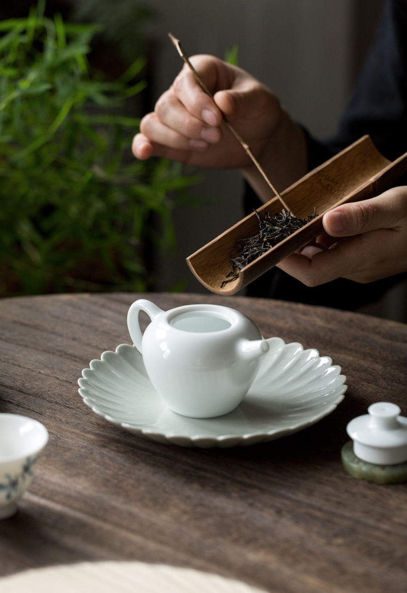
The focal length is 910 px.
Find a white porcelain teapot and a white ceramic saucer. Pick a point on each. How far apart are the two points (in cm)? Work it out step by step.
White porcelain teapot: at (198, 356), depth ≈ 57.7 cm
White ceramic saucer: at (251, 423), depth ≈ 59.4 cm
Gap across the image ≈ 5.7 cm
Depth gap = 59.4 - 57.7 = 1.7 cm
Straight-line distance = √(gap across the image² + depth gap²) = √(5.7² + 1.7²) = 5.9 cm
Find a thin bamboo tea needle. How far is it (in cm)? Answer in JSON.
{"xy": [225, 118], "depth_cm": 78.7}
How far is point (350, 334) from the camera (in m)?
0.765
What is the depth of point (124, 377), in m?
0.649
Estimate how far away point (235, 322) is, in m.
0.600
